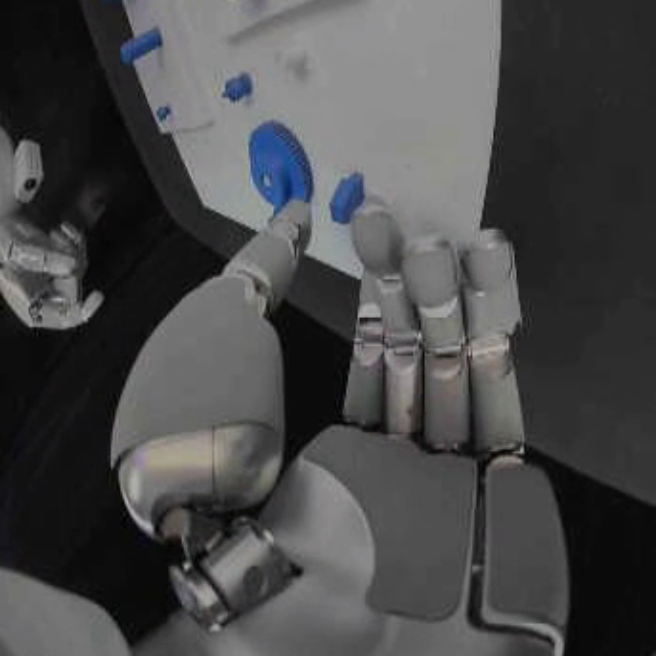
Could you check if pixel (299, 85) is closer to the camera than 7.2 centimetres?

No

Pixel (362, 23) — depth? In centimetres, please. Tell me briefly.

The camera is separated from pixel (362, 23) by 7.4 centimetres.

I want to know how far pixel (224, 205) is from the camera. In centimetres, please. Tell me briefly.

In camera coordinates, pixel (224, 205) has a depth of 30.0 centimetres.

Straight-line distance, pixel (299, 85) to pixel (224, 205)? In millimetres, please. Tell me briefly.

Measured in 3D, the distance from pixel (299, 85) to pixel (224, 205) is 219 millimetres.

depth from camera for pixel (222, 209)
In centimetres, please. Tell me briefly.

Pixel (222, 209) sits 31.4 centimetres from the camera.

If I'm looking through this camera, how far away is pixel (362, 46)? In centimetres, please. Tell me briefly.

From the lens, pixel (362, 46) is about 8.2 centimetres away.

